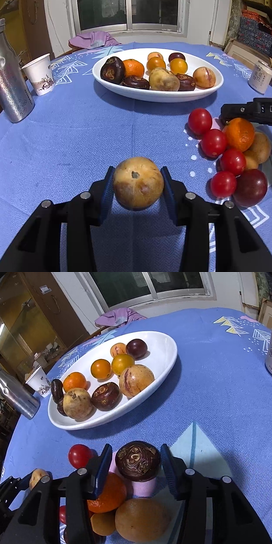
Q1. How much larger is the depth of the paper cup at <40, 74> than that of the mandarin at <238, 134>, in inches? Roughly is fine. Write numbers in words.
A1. four inches

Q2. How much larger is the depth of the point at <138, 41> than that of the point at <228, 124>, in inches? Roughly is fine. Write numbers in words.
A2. thirty-eight inches

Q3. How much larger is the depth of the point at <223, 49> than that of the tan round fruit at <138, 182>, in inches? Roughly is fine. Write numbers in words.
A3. thirty-eight inches

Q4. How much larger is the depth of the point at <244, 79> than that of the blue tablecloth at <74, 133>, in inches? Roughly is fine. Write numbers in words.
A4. five inches

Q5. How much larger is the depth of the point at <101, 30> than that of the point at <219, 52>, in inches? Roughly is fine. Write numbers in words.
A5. twenty-four inches

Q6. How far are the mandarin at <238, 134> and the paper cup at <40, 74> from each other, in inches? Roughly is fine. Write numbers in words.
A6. fourteen inches

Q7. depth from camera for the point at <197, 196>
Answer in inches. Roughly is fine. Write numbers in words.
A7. three inches

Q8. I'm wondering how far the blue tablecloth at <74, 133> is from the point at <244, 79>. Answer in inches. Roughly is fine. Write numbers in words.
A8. nineteen inches

